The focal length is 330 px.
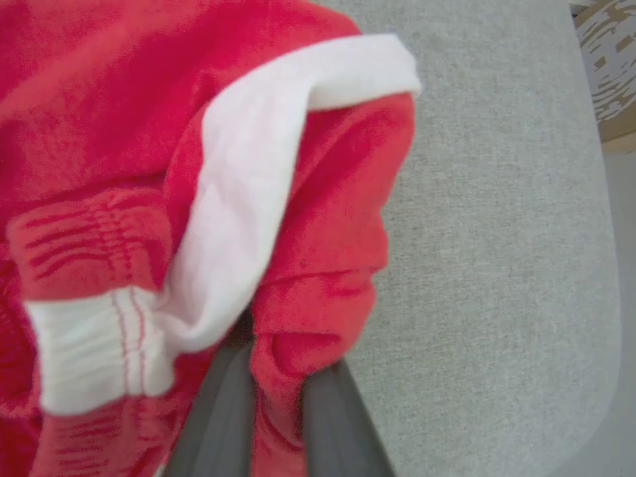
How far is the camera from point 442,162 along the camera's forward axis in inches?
6.63

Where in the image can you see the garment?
[76,198]

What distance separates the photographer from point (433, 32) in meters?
0.172

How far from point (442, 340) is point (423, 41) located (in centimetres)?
14.8

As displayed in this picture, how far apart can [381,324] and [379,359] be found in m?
0.015

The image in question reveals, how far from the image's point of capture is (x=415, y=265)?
0.160 metres

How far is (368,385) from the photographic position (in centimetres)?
14.6

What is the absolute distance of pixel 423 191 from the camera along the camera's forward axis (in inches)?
6.47

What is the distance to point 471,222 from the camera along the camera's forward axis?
17.0cm

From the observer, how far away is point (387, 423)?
0.477 ft

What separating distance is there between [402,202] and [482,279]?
0.056 meters

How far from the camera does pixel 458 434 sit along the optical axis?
6.32 inches

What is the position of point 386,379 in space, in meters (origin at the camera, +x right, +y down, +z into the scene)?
(0.030, 0.063, 0.149)

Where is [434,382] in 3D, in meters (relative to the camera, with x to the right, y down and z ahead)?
(0.054, 0.067, 0.157)

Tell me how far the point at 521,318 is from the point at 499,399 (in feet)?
0.137
